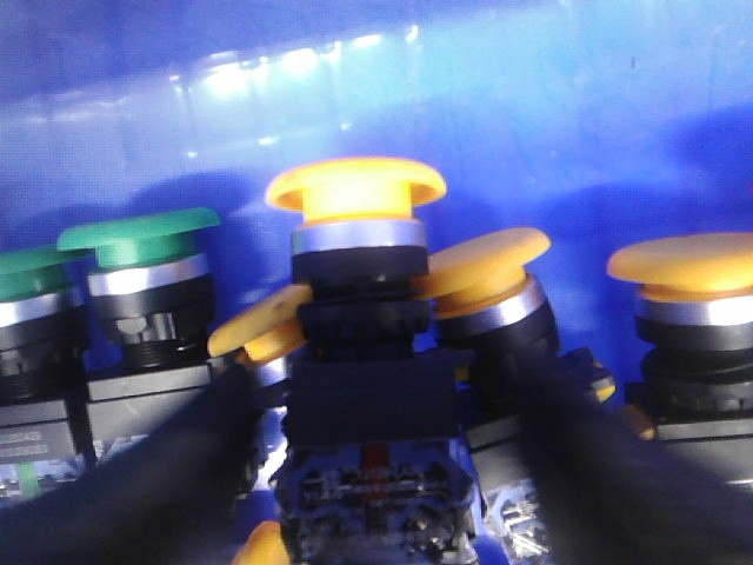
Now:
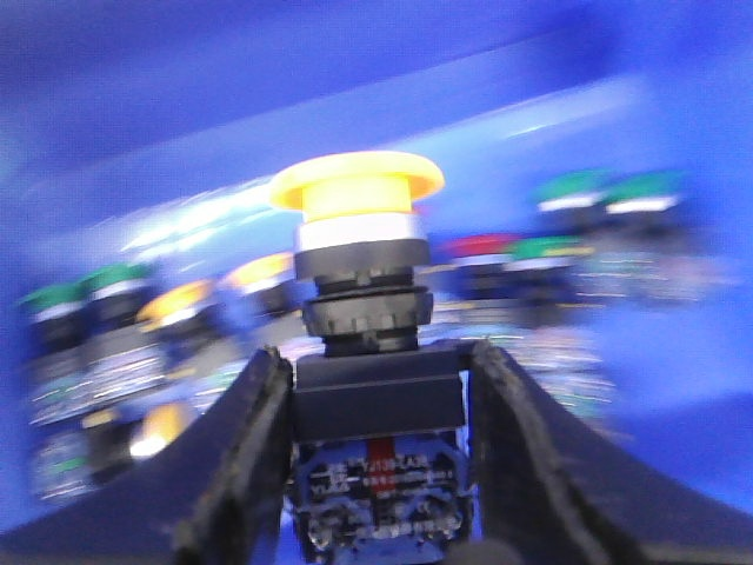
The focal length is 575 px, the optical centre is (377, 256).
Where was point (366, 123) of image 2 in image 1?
out of view
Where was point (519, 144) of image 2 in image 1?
out of view
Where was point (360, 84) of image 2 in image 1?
out of view
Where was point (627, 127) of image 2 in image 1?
out of view
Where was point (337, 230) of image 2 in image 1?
moved
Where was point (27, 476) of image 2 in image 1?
out of view
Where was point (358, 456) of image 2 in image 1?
moved
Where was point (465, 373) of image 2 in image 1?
on the gripper
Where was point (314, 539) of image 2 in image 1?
moved
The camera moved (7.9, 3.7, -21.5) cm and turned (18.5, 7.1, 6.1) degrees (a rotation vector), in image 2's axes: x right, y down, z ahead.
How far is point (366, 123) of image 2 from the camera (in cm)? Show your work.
In image 1: out of view, so can't triangulate
Estimated depth ≈ 39.0 cm
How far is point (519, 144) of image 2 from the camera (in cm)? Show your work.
In image 1: out of view, so can't triangulate
Estimated depth ≈ 38.0 cm
